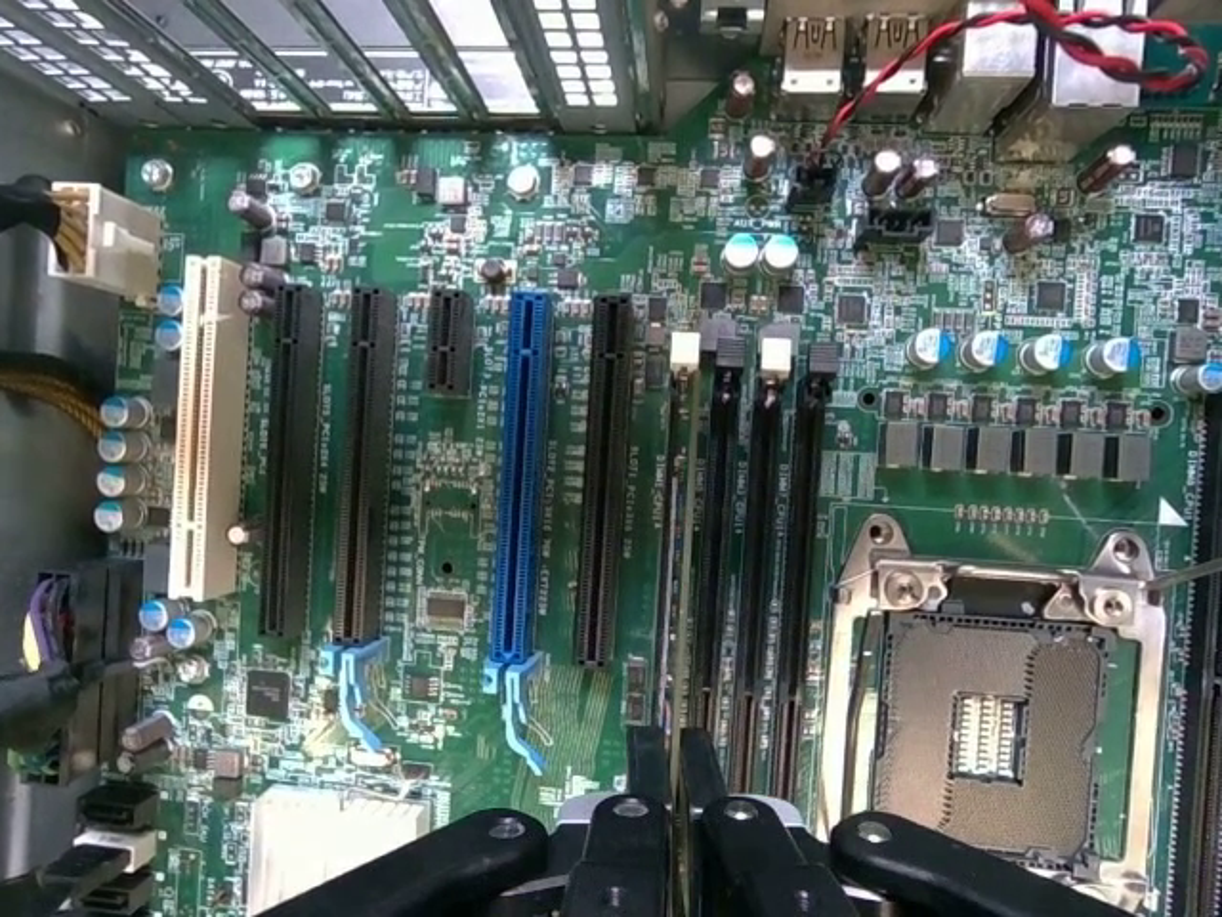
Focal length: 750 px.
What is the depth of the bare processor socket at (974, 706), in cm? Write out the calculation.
Real span ≈ 7.7 cm
Endpoints: (827, 696), (1158, 720)
Span in pixels = √((1158 − 827)² + (720 − 696)²) = 332 px
Depth = focal length × real span ÷ span in pixels = 750 × 7.7 ÷ 332 = 17.4 cm
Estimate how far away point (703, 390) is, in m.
0.185
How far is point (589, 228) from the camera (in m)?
0.190
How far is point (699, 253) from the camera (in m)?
0.187
